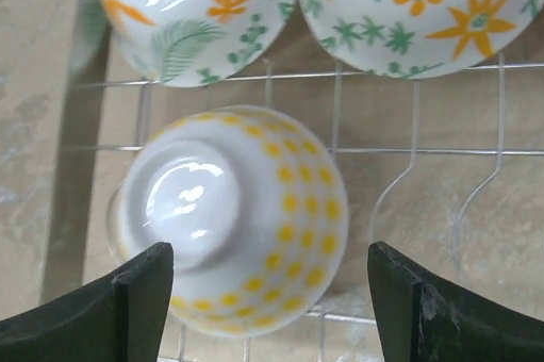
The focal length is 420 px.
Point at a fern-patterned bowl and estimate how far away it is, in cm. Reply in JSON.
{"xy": [194, 11], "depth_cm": 19.8}
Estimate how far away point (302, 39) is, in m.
0.272
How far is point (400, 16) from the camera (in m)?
0.172
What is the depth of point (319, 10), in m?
0.202
